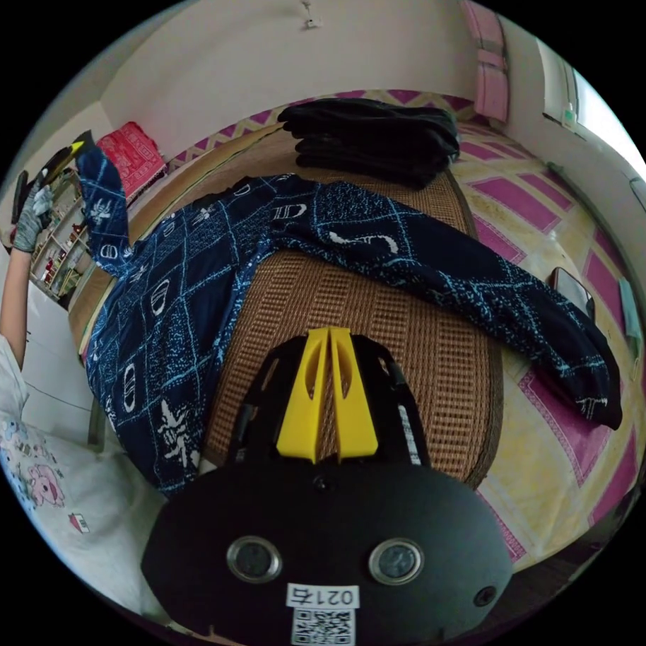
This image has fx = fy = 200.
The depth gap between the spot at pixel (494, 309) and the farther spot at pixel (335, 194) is 8 inches.
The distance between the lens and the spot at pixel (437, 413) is 7 inches.
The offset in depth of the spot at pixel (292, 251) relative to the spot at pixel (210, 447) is 5 inches.
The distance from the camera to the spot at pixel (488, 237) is 11 inches.
